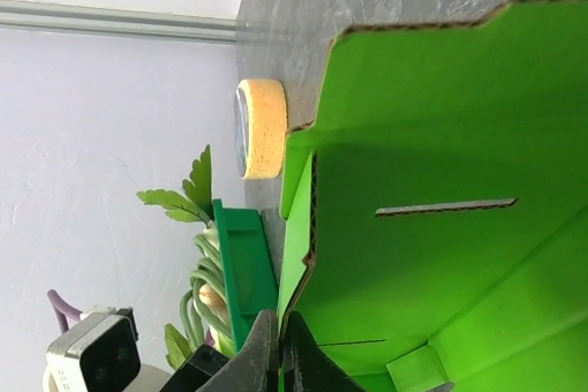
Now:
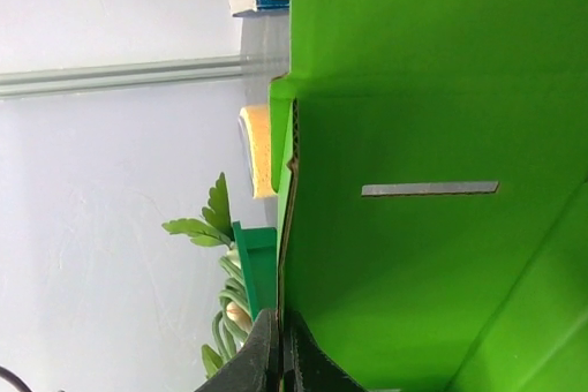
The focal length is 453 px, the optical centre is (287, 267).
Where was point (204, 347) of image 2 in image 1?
[168, 326]
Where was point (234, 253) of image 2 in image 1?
[212, 232]
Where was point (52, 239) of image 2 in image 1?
[6, 192]
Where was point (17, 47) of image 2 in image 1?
out of view
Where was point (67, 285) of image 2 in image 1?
[19, 244]
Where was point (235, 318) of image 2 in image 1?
[208, 302]
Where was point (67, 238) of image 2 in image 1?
[23, 192]
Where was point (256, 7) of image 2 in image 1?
out of view
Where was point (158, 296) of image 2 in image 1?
[120, 267]
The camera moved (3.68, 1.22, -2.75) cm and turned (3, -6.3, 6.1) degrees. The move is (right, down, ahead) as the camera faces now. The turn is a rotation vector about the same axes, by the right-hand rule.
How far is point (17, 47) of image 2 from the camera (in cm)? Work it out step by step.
Match in image 1: out of view, so can't triangulate
Depth ≈ 67.2 cm
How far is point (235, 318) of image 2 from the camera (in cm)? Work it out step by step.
Match in image 1: (208, 302)
Lens distortion: small
Without the rotation = (208, 302) rotated by (-3, 6.3, -6.1) degrees = (264, 331)
Shift in x = 264 - 235 = 29 px
Pixels from centre = 264 - 287 = -23 px
Depth = (focal length × move right - pixels from centre × move ahead) / shift = (453 × 3.68 - (-23) × (-2.75)) / 29 = (1667.04 - 63.25) / 29 = 1603.79 / 29 = 55.3 cm
